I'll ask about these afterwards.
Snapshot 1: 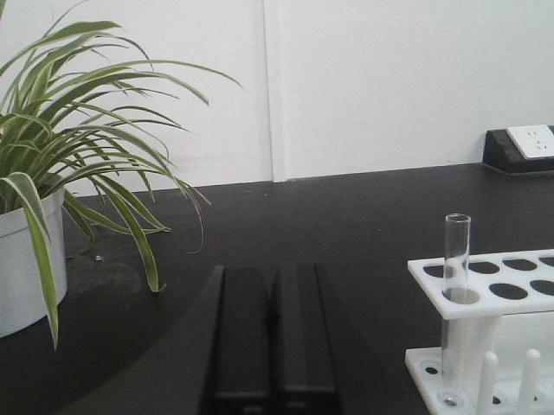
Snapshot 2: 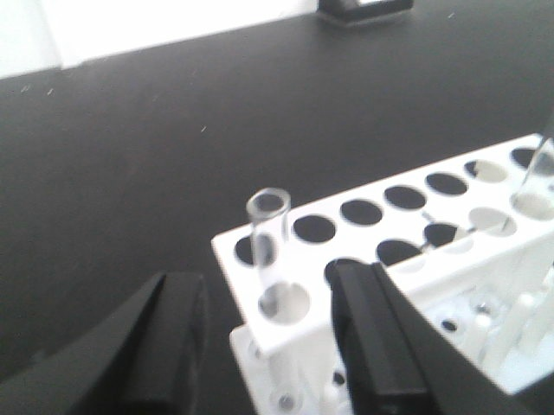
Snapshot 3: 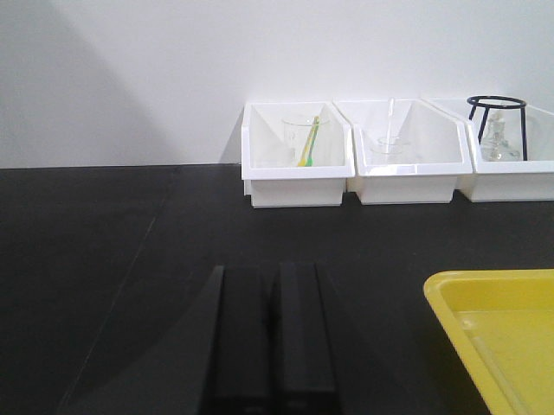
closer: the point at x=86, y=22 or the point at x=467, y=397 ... The point at x=467, y=397.
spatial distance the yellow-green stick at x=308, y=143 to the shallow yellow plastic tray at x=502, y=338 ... 40.5 cm.
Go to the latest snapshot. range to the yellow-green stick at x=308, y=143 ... 68.9 cm.
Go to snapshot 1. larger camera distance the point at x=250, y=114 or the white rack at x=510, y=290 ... The point at x=250, y=114.
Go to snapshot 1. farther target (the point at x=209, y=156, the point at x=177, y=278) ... The point at x=209, y=156.
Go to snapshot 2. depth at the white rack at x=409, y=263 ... 20.5 cm.
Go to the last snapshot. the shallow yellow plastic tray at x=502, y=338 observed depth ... 36.5 cm.
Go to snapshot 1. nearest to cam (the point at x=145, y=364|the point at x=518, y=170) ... The point at x=145, y=364.
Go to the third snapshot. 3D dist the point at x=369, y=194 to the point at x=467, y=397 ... 33.6 cm.
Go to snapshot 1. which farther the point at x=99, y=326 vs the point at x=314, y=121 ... The point at x=314, y=121.
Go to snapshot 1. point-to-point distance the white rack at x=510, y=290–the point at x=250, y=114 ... 60.3 cm.
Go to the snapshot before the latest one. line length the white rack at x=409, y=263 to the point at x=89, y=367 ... 16.5 cm.
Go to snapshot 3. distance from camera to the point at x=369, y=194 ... 61.3 cm.
